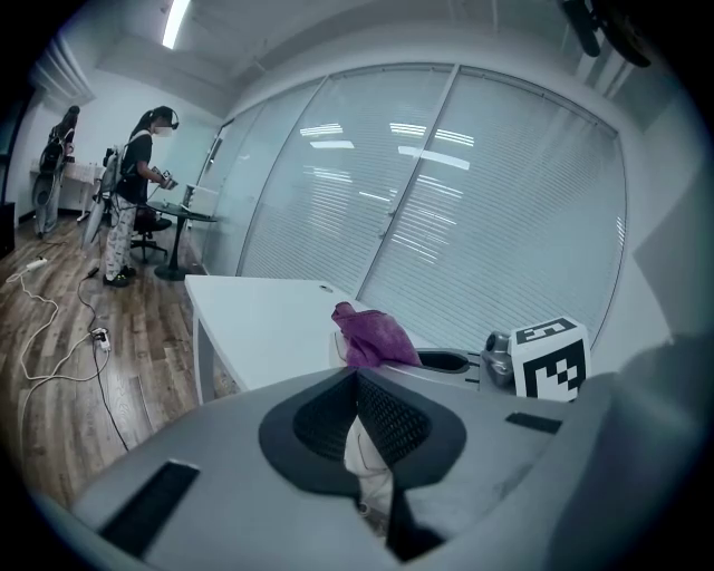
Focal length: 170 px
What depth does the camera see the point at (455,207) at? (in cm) 61.2 cm
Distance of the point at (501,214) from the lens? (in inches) 20.8 in
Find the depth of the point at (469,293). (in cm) 59.6 cm
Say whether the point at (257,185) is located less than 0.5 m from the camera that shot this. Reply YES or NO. NO
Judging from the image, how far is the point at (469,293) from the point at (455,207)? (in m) 0.359 m
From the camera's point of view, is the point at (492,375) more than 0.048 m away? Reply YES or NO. YES
